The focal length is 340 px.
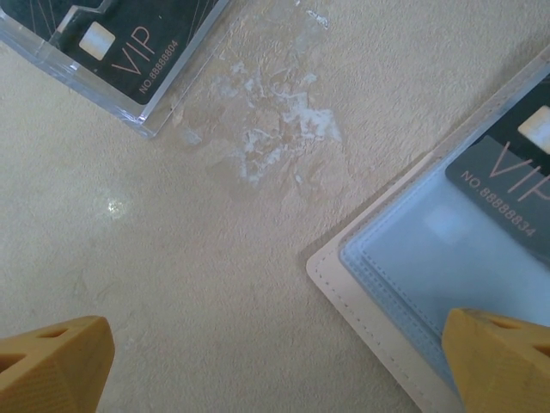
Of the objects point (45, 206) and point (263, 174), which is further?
point (45, 206)

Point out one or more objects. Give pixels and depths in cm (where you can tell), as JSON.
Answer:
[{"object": "dark card", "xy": [512, 172], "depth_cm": 9.6}, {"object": "clear case", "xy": [159, 98]}, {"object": "card holder", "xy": [387, 275], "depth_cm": 10.7}]

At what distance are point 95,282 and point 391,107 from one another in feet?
0.464

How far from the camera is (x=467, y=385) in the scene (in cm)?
8.5

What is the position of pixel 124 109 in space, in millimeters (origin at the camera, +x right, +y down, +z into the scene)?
(-61, -39, 138)

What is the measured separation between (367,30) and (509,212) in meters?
0.082

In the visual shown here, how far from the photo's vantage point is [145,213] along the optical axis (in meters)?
0.144

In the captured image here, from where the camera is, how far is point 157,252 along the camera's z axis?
0.139 meters

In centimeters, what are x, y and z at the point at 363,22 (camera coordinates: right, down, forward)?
(3.5, -7.0, 12.8)

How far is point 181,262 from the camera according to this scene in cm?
13.5

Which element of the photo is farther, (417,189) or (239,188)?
(239,188)

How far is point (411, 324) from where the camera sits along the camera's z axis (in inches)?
4.00

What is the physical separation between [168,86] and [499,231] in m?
0.136

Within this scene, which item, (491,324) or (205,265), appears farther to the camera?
(205,265)

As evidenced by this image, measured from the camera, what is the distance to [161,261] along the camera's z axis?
13.8 centimetres

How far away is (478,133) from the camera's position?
11.0 centimetres

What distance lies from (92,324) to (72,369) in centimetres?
1.1

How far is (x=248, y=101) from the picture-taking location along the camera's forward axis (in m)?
0.137
